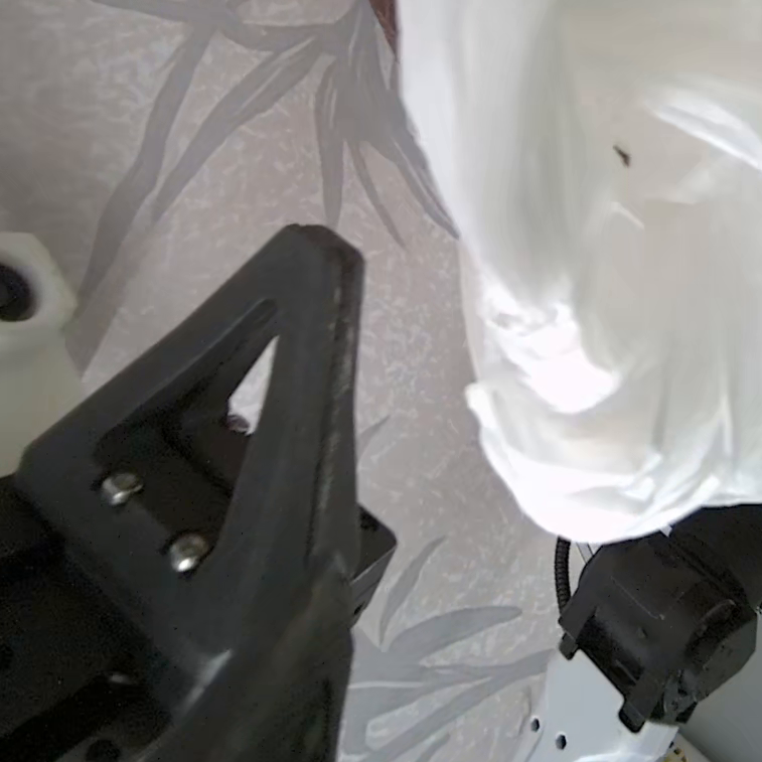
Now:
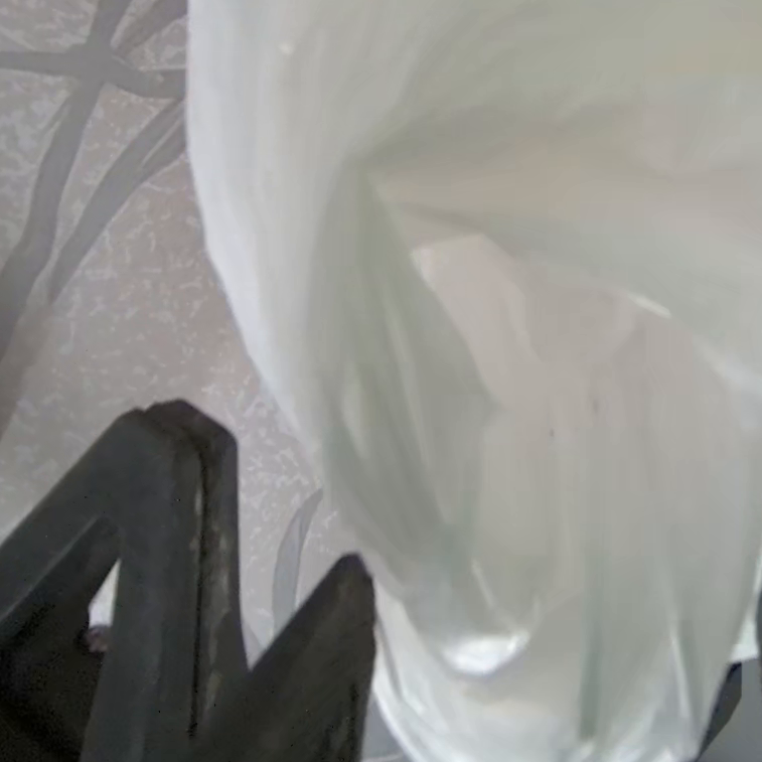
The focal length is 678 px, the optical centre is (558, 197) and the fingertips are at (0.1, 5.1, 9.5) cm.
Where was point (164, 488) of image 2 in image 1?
[315, 280]
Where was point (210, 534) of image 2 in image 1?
[343, 323]
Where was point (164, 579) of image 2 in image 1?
[310, 344]
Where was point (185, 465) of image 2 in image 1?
[331, 266]
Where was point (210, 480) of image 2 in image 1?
[347, 282]
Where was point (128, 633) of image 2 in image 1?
[283, 380]
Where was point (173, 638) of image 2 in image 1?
[312, 391]
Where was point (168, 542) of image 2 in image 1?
[314, 319]
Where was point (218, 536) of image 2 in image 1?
[347, 327]
